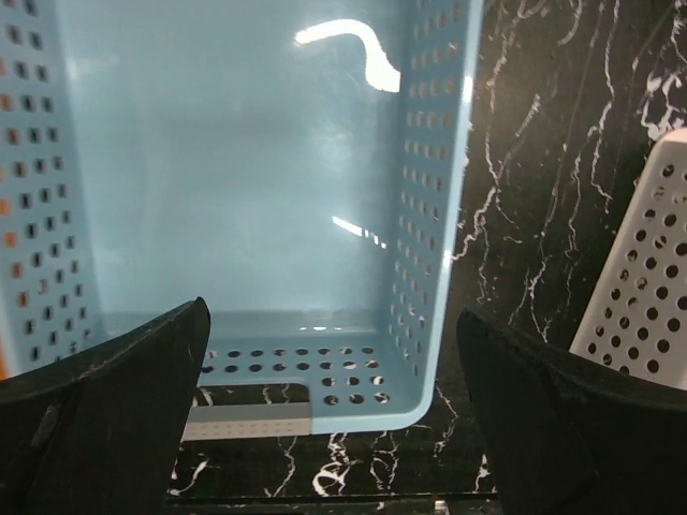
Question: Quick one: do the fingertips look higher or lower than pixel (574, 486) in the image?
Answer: higher

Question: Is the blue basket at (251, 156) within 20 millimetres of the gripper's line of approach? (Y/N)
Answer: N

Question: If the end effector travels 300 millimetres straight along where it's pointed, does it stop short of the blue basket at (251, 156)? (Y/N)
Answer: N

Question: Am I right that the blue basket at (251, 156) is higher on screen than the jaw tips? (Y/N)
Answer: Y

